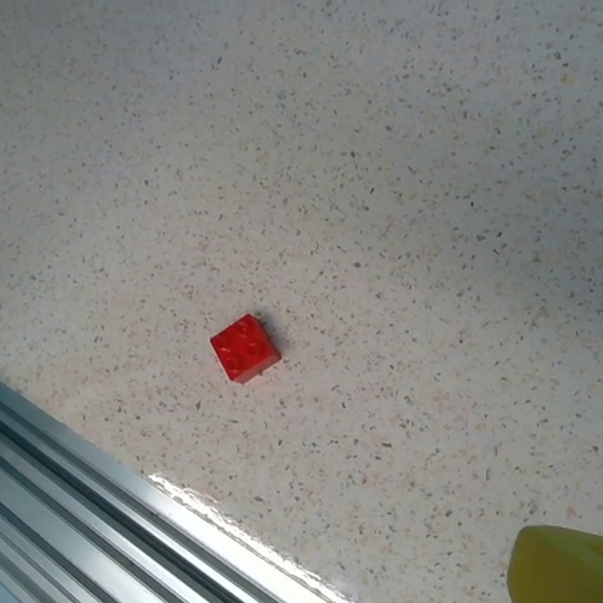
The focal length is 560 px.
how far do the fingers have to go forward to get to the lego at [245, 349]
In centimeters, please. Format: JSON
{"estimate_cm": 24}
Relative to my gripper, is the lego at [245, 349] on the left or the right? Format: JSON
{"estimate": "right"}
